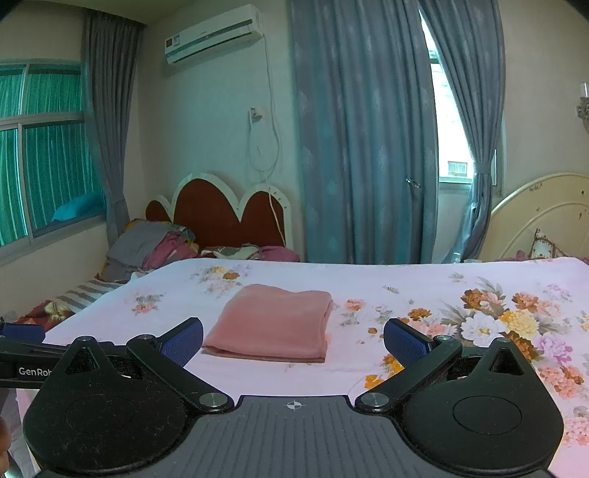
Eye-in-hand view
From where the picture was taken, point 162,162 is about 2.11 meters away.
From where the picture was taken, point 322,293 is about 0.71 meters away.
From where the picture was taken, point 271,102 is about 1.70 meters away.
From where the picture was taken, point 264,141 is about 1.80 meters away.
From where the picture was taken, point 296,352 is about 0.48 meters away.
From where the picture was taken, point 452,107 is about 1.31 meters away.
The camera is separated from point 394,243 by 1.65 meters.
